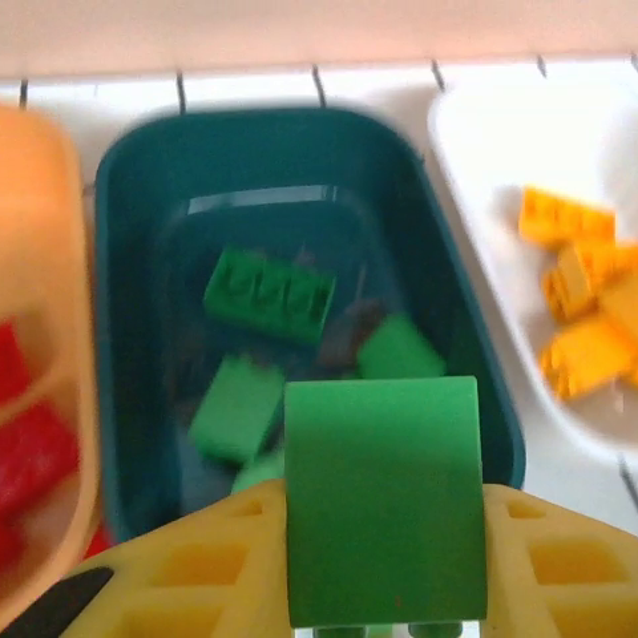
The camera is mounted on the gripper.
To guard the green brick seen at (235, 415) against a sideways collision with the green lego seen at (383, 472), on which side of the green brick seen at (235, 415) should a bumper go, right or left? Right.
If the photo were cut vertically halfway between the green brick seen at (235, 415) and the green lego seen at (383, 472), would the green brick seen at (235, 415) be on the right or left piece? Left.
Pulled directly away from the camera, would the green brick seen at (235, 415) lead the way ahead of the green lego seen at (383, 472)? Yes.
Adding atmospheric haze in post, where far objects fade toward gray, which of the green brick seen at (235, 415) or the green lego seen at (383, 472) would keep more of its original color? The green lego.
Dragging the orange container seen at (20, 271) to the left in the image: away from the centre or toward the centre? Away from the centre.
